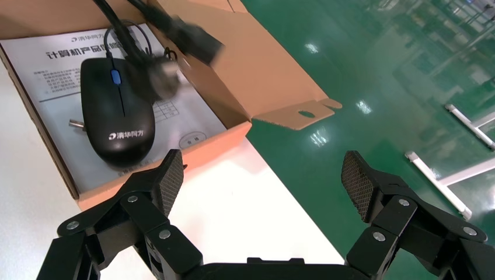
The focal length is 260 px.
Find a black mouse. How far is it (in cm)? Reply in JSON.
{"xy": [117, 109], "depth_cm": 21.4}
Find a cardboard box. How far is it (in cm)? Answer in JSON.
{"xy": [255, 86], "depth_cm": 32.2}
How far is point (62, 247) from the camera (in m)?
0.077
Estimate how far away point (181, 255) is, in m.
0.073
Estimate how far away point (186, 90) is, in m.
0.327
